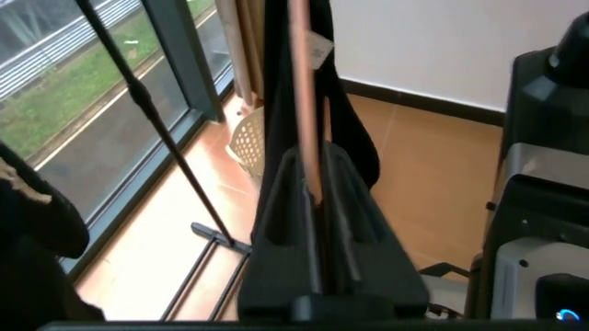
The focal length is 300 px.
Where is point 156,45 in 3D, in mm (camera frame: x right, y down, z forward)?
(-597, -530, 1320)

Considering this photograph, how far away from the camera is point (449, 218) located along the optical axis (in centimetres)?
118.0

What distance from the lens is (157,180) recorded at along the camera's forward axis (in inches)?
56.63

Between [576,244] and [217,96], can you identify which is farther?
[217,96]

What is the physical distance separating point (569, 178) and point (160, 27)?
54.89 inches

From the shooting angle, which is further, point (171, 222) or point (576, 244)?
point (171, 222)

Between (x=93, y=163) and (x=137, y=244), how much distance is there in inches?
15.09

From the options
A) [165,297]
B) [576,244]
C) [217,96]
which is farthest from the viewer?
[217,96]

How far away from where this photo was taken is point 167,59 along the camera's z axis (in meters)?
1.391

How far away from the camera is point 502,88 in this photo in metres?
1.301

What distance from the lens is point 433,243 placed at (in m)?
1.129

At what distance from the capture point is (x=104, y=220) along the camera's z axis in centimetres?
126.7

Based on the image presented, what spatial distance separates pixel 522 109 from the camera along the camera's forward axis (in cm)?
39.6

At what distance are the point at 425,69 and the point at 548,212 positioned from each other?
1227mm

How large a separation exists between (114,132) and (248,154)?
58.1 cm

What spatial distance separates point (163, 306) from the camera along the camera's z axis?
1079 millimetres

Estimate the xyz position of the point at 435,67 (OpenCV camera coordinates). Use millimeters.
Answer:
(662, -447, 1363)

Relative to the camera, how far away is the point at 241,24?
4.347 ft

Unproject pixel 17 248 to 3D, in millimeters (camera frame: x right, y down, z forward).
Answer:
(-360, 111, 390)

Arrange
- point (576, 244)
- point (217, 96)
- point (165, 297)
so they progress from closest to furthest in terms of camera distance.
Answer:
1. point (576, 244)
2. point (165, 297)
3. point (217, 96)

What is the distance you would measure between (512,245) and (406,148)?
115.4 cm

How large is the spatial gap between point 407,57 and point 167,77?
113.9 centimetres
